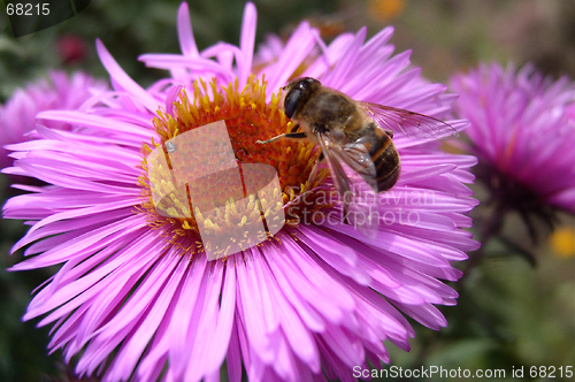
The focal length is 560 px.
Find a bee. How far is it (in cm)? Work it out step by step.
Position in the image: (353, 135)
Opposite edges: (282, 105), (452, 132)
Size in the image = sqrt((452 - 282)^2 + (132 - 105)^2) = 172 px
Physical size ≈ 1.5 cm
Depth = focal length * physical size / size in the image = 560 * 1.5 / 172 = 4.9 cm
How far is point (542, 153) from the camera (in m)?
0.059
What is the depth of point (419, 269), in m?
0.045
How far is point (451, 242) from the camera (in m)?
0.045
